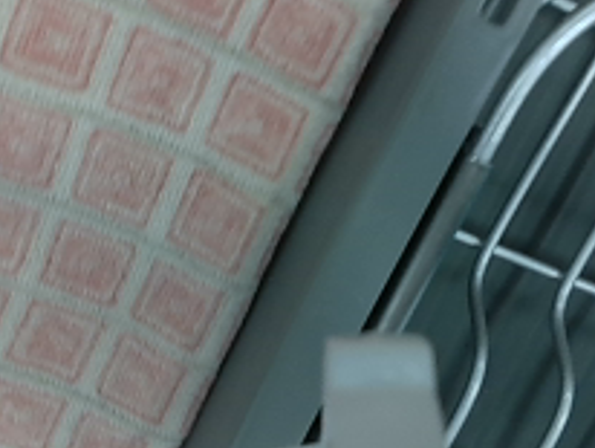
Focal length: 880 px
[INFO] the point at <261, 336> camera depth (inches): 7.9
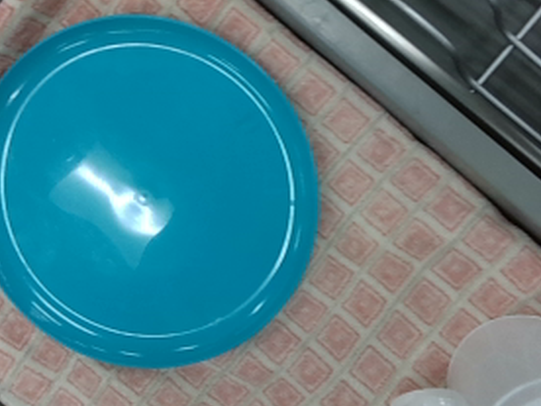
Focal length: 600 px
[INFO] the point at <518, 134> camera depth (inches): 10.4
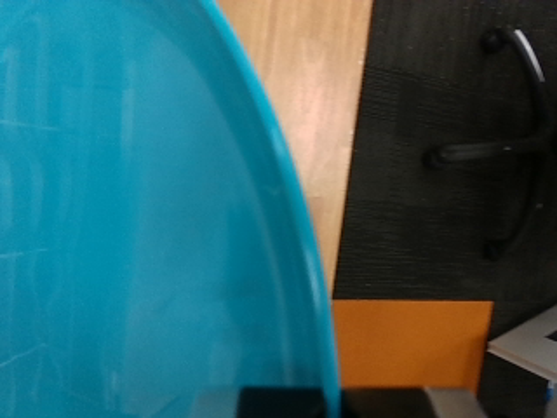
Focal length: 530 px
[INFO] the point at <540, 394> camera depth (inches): 67.9
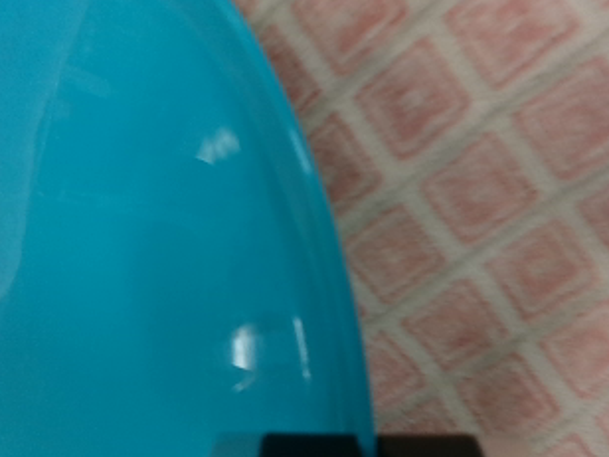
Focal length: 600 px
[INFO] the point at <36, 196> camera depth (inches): 5.8
